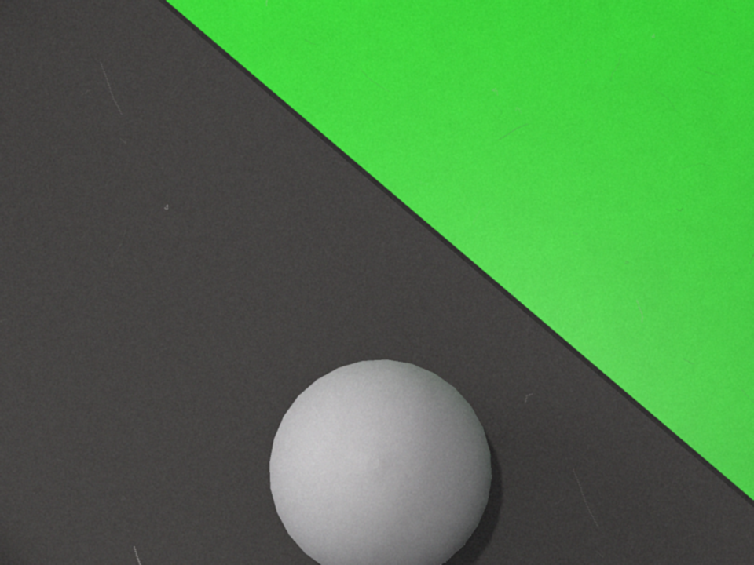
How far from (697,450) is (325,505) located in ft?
3.386

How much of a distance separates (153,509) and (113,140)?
0.124 metres

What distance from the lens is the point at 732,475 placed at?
5.371 ft

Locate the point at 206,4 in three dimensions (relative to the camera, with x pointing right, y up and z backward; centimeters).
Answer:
(-13.5, 22.0, -171.9)

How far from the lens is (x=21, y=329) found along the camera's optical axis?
0.722 metres

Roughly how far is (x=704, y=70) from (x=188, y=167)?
1017 mm

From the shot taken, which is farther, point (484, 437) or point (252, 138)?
point (252, 138)

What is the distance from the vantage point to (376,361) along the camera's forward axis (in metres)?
0.671

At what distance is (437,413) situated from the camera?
0.650 metres

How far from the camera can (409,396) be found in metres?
0.650

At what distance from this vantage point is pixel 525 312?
2.336 feet

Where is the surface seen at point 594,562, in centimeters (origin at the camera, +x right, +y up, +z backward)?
(7.0, -9.0, -69.8)

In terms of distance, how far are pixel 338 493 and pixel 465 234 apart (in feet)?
3.427

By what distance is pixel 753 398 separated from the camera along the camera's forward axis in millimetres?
1645

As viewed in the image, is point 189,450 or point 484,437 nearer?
point 484,437

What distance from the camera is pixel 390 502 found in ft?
2.098

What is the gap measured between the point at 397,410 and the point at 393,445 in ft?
0.037

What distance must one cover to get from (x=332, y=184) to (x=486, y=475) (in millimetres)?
120

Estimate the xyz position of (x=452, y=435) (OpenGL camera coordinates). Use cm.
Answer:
(2.3, -4.5, -64.9)

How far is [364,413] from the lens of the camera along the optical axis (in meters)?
0.645

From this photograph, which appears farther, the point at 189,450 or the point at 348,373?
the point at 189,450
